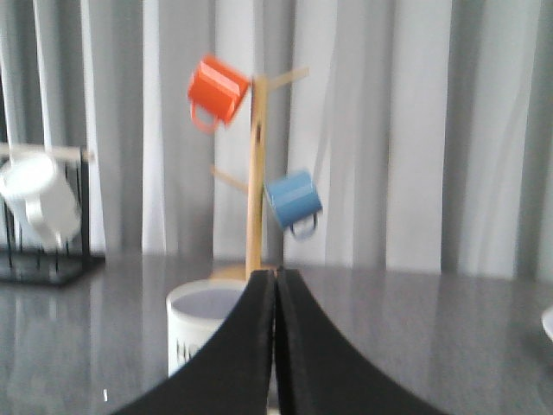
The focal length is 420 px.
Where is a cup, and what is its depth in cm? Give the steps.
Location: (218, 88)
Edge pixels: (189, 82), (236, 110)
Size in the image = √((236 - 189)² + (110 - 82)²) = 55 px
Actual size ≈ 7.3 cm
Depth = focal length × actual size / size in the image = 420 × 7.3 / 55 = 55.7 cm
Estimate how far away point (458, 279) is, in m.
0.696
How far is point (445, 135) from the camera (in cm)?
71.4
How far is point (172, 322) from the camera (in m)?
0.299
